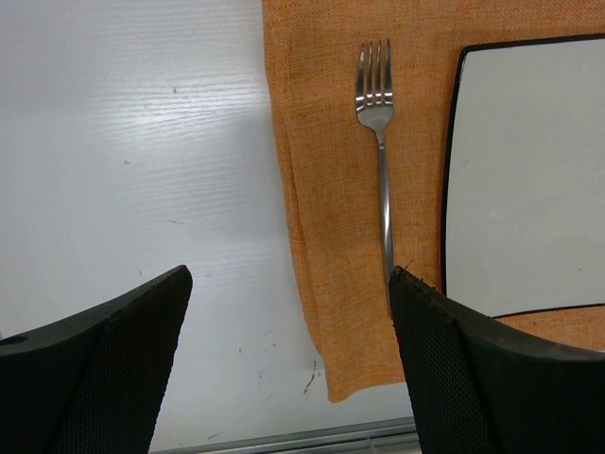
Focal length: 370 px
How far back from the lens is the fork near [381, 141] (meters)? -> 0.265
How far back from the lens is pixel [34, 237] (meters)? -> 0.289
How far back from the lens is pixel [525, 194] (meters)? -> 0.285
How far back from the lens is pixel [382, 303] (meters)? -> 0.321
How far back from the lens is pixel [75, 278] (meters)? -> 0.304
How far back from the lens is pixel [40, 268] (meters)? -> 0.299
